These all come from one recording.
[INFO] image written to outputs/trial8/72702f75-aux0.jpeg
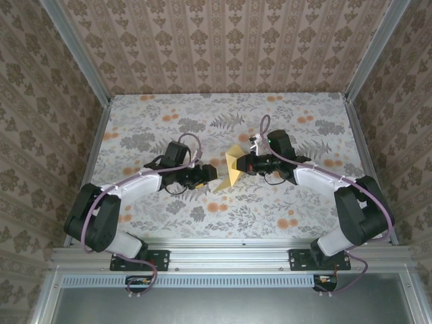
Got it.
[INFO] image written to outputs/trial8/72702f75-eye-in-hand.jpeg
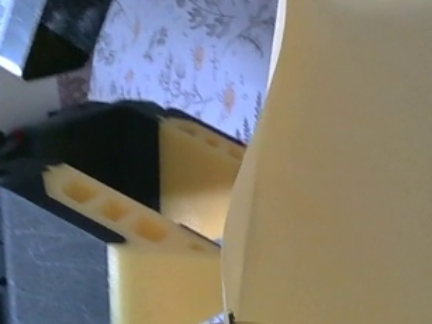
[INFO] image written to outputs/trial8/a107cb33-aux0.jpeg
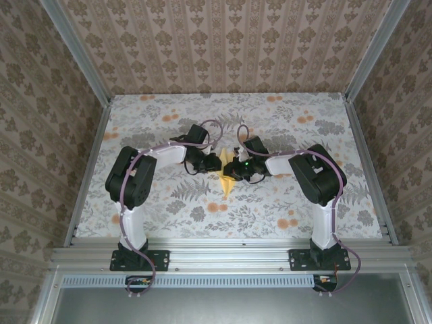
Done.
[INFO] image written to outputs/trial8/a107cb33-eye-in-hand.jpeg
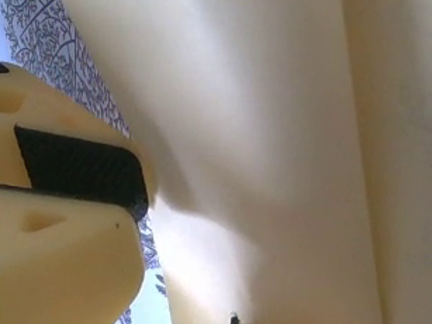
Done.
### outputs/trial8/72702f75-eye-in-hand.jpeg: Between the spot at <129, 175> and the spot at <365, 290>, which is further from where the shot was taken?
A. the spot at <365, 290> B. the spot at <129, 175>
B.

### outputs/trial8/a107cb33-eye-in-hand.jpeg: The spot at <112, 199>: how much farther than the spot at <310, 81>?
0.03 m

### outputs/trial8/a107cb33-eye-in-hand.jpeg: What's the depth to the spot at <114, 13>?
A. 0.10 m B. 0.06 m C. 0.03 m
A.

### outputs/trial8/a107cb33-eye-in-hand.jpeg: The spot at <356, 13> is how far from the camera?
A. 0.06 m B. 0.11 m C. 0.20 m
A.

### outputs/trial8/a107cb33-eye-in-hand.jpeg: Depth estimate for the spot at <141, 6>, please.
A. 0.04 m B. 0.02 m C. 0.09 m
C.

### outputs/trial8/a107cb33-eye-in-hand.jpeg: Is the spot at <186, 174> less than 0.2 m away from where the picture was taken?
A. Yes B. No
A.

